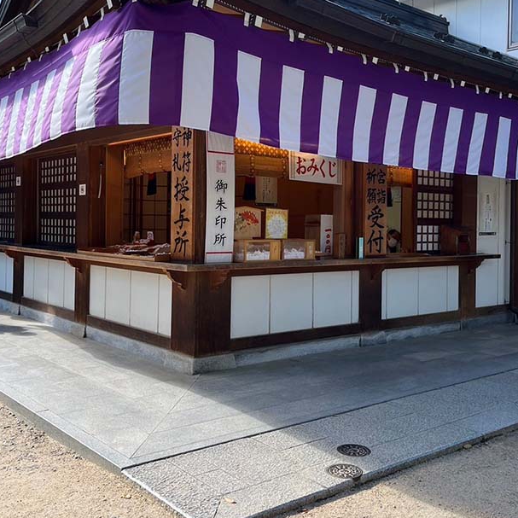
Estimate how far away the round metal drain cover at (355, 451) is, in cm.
437.9
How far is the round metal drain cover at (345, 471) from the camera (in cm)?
399.2
